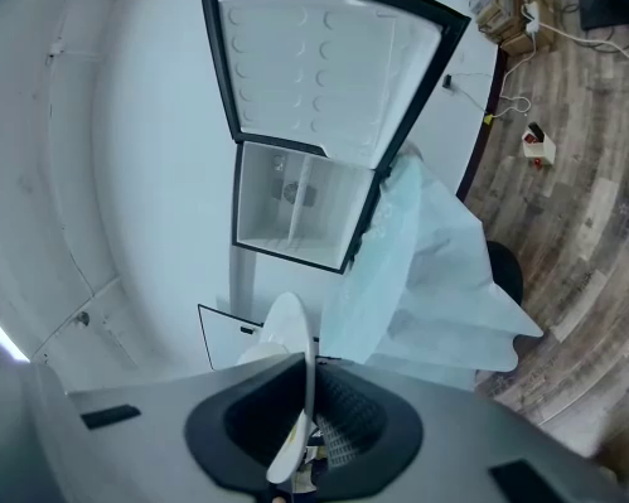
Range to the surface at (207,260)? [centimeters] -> 143.0 centimeters
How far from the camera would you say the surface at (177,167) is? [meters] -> 1.104 meters
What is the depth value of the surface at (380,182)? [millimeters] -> 543 millimeters
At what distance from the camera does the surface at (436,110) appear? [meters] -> 0.866 meters
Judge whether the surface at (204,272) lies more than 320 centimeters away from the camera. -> no
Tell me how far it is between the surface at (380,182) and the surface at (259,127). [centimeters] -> 37.1 centimeters
